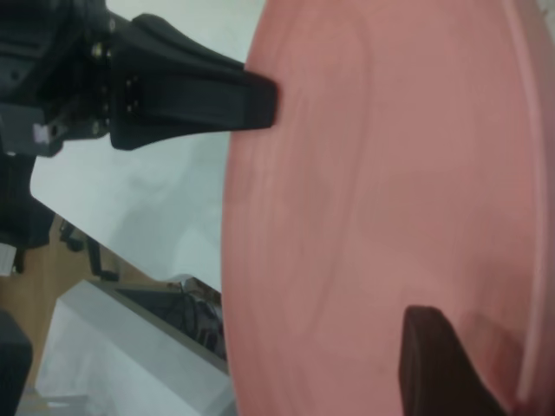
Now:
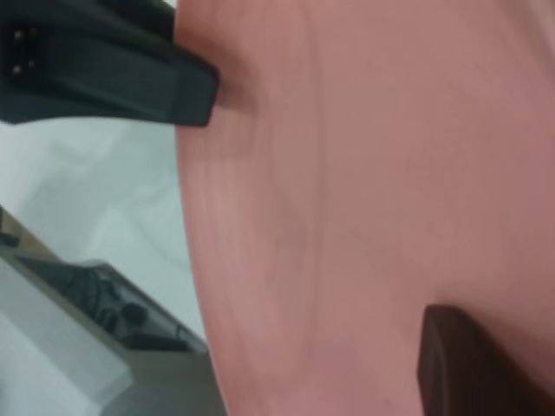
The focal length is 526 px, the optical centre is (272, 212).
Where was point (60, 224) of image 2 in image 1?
[147, 248]
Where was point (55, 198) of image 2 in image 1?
[140, 224]
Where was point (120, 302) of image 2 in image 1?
[216, 320]
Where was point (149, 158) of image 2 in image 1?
[216, 173]
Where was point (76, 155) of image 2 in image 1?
[153, 182]
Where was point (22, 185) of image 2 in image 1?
[110, 217]
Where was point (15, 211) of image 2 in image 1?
[107, 242]
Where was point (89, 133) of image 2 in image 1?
[161, 160]
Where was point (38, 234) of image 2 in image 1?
[130, 259]
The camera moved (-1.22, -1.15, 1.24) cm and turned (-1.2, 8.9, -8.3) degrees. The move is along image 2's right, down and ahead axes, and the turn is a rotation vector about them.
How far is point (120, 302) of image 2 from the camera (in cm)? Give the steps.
In image 1: (216, 320)
Lens distortion: small
With the camera's turn undone = (216, 320) rotated by (1.2, -8.9, 8.3) degrees = (117, 296)
Shift in y = 296 − 302 = -6 px, too small to triangulate
Estimated depth ≈ 144.3 cm
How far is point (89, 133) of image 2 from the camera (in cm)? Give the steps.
In image 1: (161, 160)
Lens distortion: small
With the camera's turn undone = (161, 160) rotated by (1.2, -8.9, 8.3) degrees = (82, 124)
Shift in y = 124 − 133 = -9 px, too small to triangulate
Estimated depth ≈ 49.7 cm
